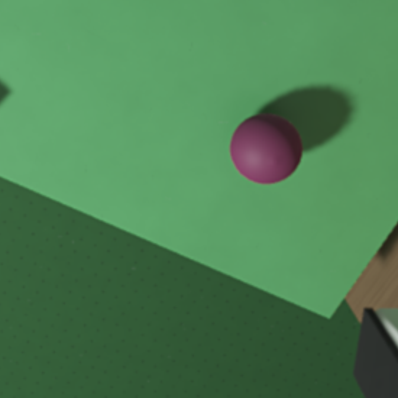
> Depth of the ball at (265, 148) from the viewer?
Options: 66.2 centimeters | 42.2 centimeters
42.2 centimeters
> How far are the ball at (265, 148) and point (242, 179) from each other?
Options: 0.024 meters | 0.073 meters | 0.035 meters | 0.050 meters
0.073 meters
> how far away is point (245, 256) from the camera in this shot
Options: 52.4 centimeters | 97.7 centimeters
52.4 centimeters
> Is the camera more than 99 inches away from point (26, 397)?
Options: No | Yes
No
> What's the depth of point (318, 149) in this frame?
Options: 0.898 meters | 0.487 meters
0.487 meters
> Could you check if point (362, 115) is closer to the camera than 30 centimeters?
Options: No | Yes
No
